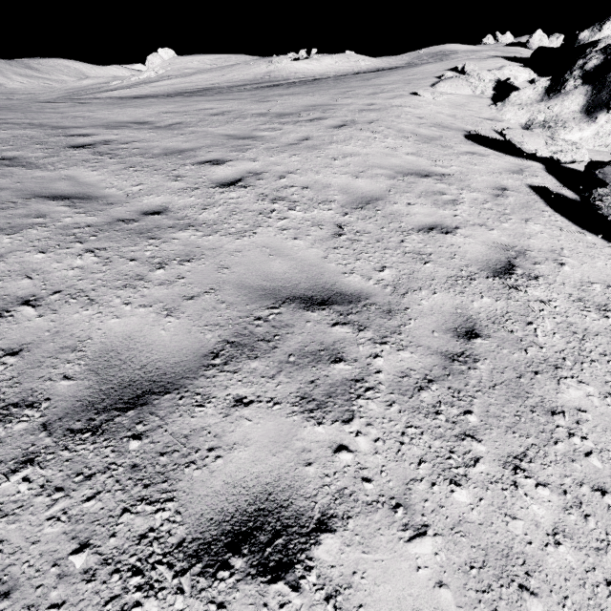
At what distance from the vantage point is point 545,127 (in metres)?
8.97

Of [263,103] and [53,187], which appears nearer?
[53,187]

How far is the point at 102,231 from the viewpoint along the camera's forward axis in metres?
3.64

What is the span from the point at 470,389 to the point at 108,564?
232 cm

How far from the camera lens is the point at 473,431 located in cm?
200

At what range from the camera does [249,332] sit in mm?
2521

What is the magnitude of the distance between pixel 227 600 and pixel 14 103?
19.6m

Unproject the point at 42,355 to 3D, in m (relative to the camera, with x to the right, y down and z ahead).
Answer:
(-1.86, 0.35, 2.16)

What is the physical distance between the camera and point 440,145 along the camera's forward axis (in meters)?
7.20

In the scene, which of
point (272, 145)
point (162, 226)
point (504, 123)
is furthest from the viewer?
point (504, 123)

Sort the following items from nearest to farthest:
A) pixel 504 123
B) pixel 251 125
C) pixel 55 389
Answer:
pixel 55 389 < pixel 251 125 < pixel 504 123

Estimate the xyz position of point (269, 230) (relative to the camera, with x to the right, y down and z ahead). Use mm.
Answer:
(-468, -980, 3996)

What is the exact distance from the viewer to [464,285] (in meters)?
3.31

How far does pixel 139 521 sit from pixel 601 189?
687 centimetres

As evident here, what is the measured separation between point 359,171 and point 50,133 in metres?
7.52

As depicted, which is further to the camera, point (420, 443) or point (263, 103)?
point (263, 103)

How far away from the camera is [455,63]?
14938mm

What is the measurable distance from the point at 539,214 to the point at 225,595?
19.6 feet

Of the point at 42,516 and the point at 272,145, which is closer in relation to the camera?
the point at 42,516

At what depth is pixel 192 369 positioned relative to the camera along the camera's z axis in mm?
2176

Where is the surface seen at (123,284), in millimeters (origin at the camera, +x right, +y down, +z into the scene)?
(-1709, -193, 2871)

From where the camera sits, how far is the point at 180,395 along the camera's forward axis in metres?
2.01

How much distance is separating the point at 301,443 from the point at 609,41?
57.4ft
